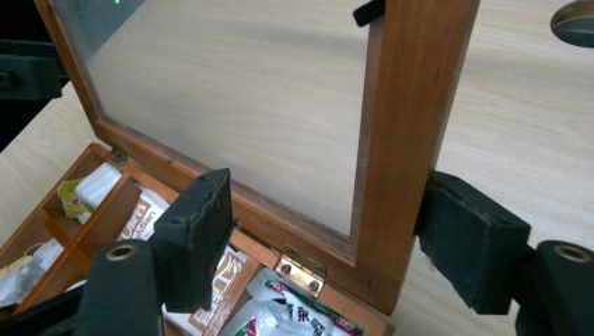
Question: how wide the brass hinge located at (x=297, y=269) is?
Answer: Approx. 12 millimeters

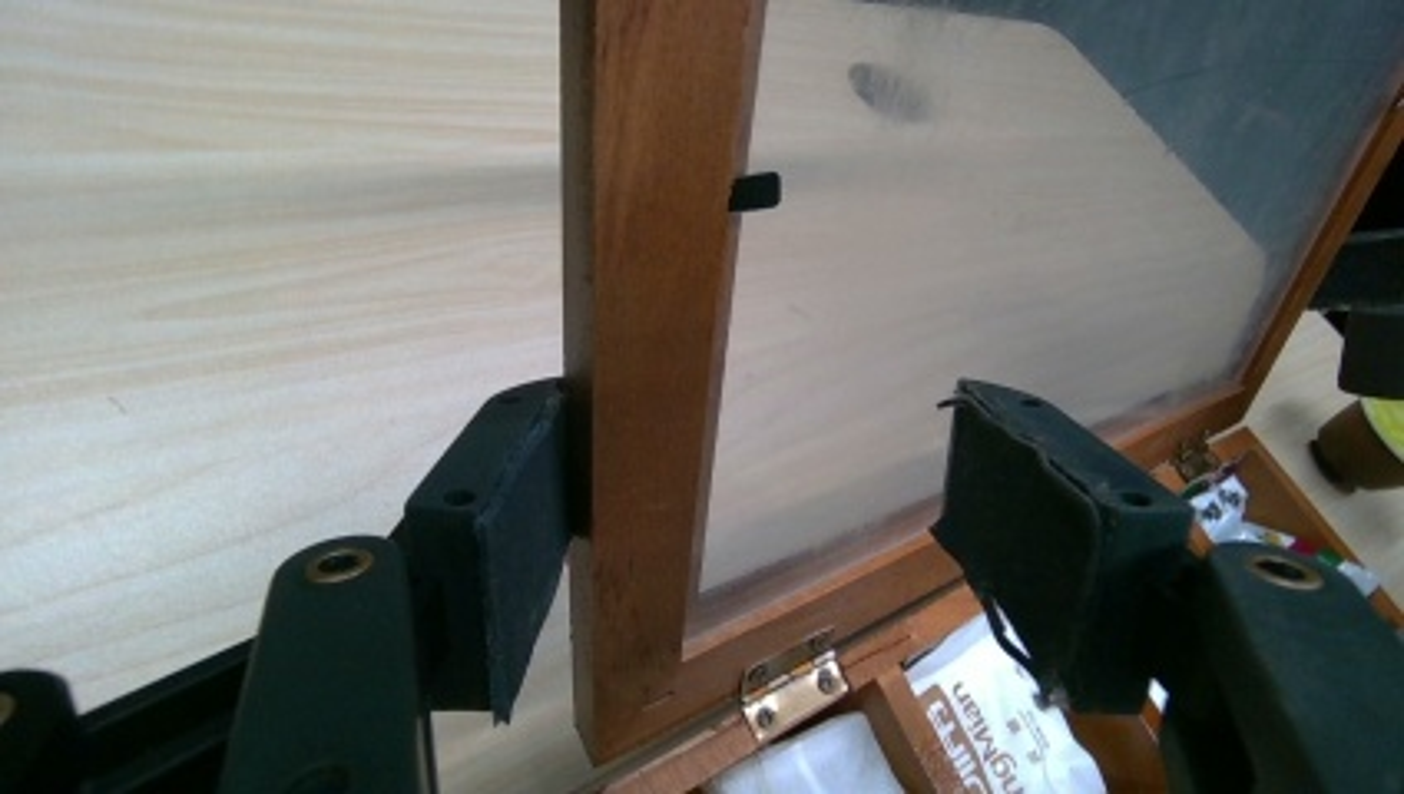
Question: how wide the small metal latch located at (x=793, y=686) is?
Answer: Approx. 13 millimeters

